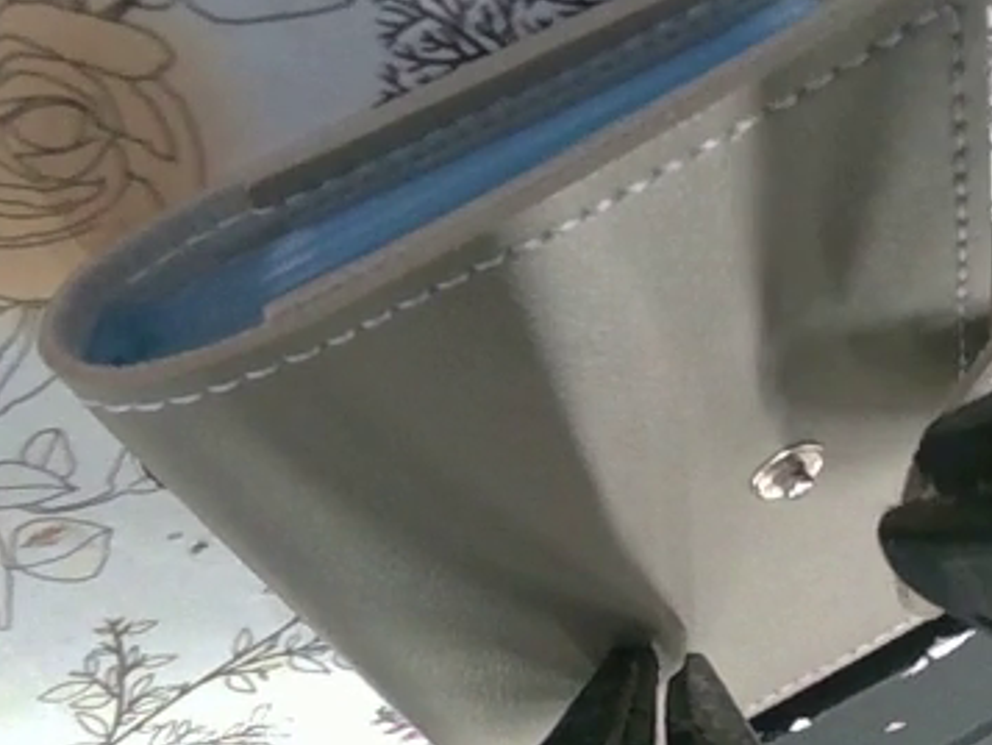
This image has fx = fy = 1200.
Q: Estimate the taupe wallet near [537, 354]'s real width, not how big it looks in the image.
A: Approximately 0.073 m.
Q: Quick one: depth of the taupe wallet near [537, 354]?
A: Close to 0.098 m.
